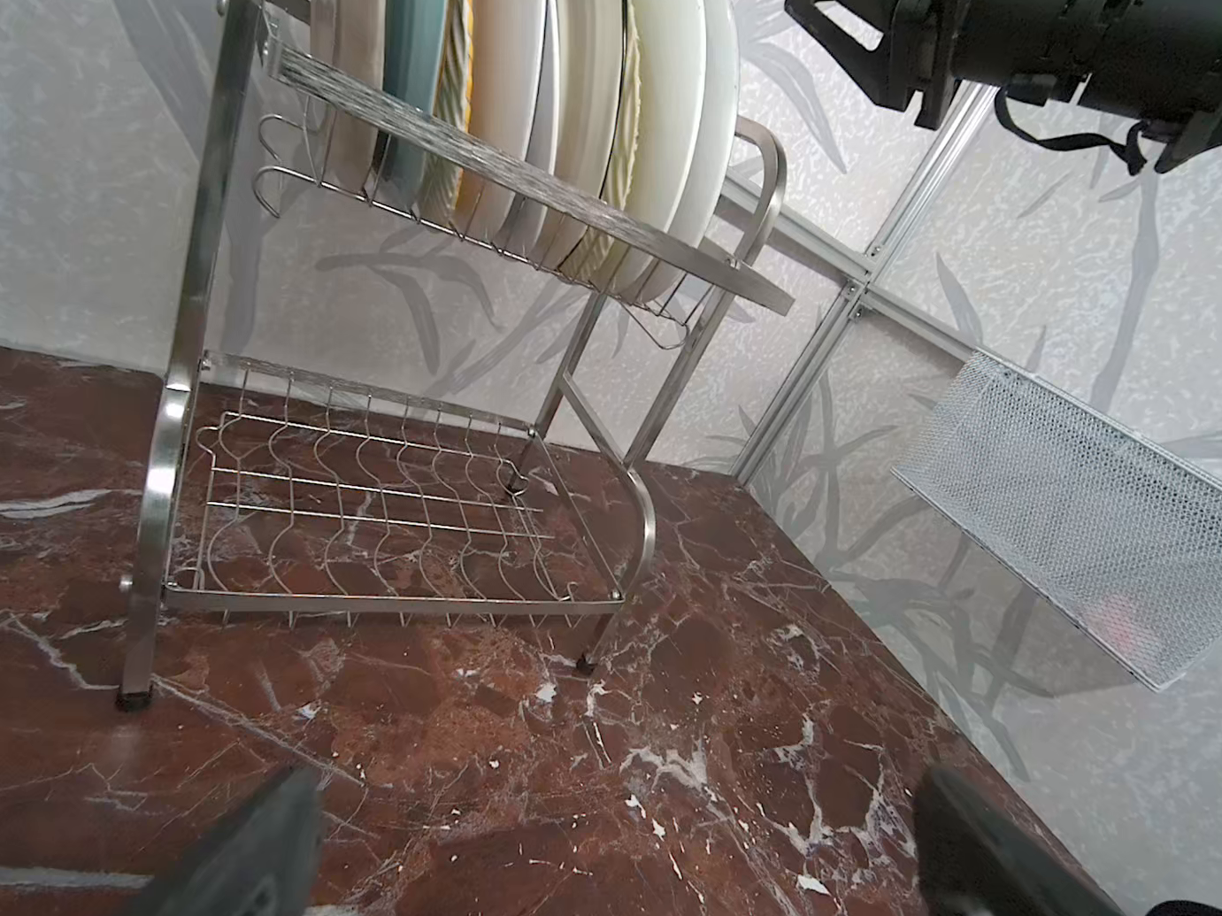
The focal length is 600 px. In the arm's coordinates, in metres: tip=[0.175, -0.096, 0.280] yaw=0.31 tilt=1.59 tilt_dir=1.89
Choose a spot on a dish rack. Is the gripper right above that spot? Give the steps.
Dish rack: pixel (166, 485)
Where the gripper would land: below the image
Error right in the image ≈ -0.170 m
Error up in the image ≈ 0.193 m
Image right, in the arm's axes = (cos(yaw), sin(yaw)) = (cos(0.31), sin(0.31)) = (0.952, 0.305)
Image up, in the arm's axes = (-sin(yaw), cos(yaw)) = (-0.305, 0.952)
Move = error right × image right + error up × image up = -0.170 × (0.952, 0.305) + 0.193 × (-0.305, 0.952) = (-0.221, 0.132) m
New position = tip + move = (0.175, -0.096) + (-0.221, 0.132) = (-0.046, 0.036) m
Distance to move = √((-0.221)² + 0.132²) = 0.257 m
Lined up (within 0.02 m)? 0.257 ≥ 0.02, so no
